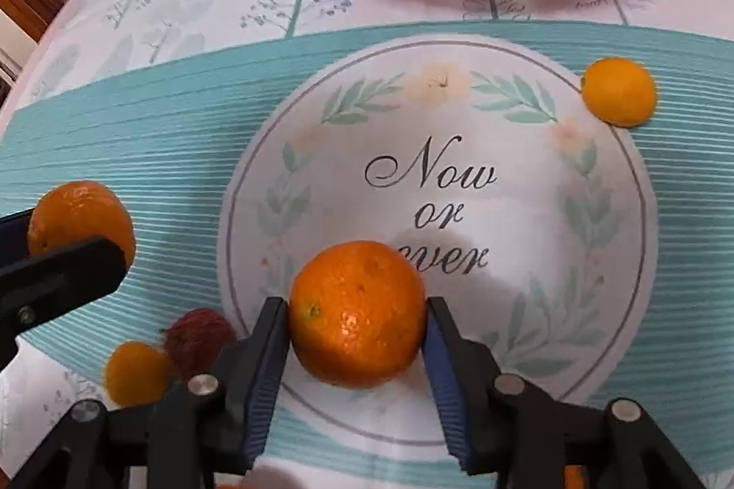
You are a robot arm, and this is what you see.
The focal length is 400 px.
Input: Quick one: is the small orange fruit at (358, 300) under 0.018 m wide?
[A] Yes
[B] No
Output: [B] No
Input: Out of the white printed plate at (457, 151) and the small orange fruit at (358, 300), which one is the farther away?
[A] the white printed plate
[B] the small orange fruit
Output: [A] the white printed plate
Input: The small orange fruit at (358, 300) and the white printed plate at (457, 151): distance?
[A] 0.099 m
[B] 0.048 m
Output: [A] 0.099 m
